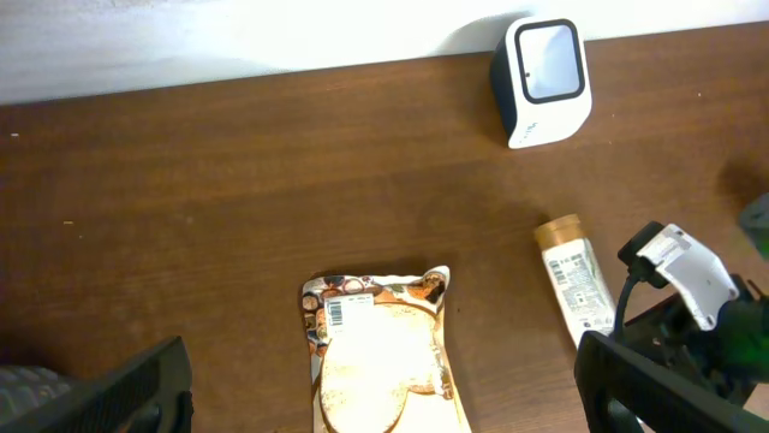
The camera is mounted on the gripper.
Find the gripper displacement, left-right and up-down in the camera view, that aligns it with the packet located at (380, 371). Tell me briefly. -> 0.5 cm left and 22.6 cm down, roughly.
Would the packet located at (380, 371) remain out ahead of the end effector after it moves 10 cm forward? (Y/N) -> Y
